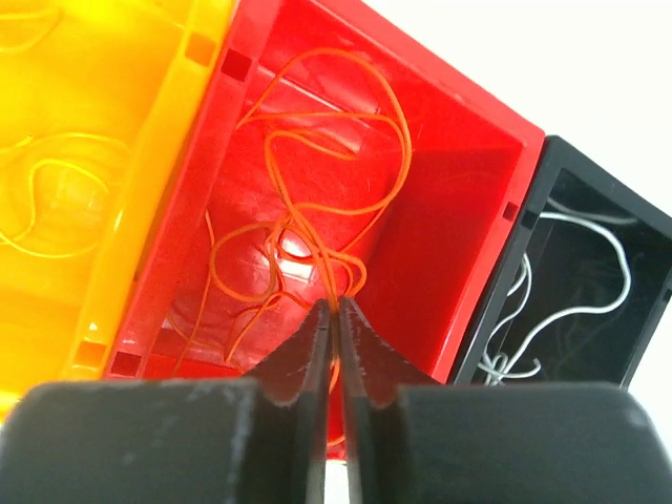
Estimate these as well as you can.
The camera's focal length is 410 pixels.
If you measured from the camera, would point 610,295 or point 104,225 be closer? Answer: point 104,225
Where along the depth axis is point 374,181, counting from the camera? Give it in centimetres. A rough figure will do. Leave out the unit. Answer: 21
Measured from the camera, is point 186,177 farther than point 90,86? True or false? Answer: false
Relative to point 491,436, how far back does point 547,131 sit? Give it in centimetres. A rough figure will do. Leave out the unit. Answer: 23
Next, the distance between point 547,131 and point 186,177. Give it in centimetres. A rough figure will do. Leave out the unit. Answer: 23
